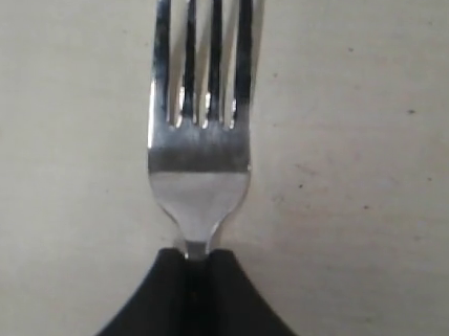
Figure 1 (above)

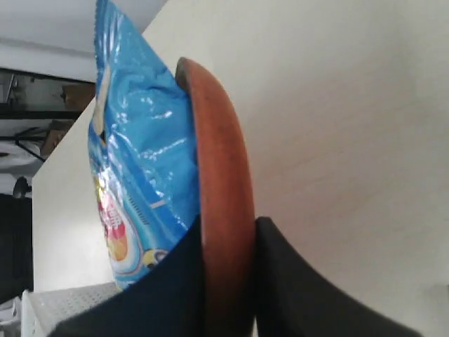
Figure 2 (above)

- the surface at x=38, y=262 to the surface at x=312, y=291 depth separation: 77.0 cm
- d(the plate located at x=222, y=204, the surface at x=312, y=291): 3.1 cm
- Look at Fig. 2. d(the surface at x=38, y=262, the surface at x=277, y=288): 92.5 cm
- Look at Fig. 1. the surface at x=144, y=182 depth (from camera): 13.4 cm
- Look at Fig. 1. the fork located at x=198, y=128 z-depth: 12.9 cm
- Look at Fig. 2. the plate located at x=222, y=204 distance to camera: 9.2 cm
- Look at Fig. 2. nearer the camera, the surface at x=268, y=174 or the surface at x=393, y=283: the surface at x=393, y=283
